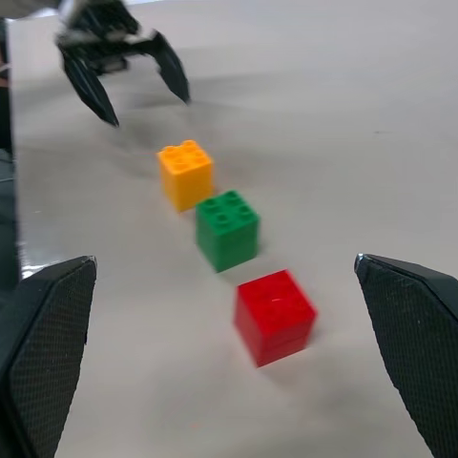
Prompt: Starting at the yellow cube seen at (186,166) and applying the offset to the red cube seen at (275,312) twice, on which side of the red cube seen at (275,312) do you land, left or right?
Response: Right.

Prompt: Under the convention that brightness falls off with distance from the lens in a depth image, which object shows up more dimly, the red cube seen at (275,312) or the yellow cube seen at (186,166)?
Response: The yellow cube.

Prompt: For the red cube seen at (275,312) to have a smaller x coordinate than the yellow cube seen at (186,166), which way must the x-axis increase across the image: right or left?
Response: Left.

Prompt: If a robot cleared objects in order of distance from the camera, nearest first, would the yellow cube seen at (186,166) be cleared before the red cube seen at (275,312)?
Response: No.

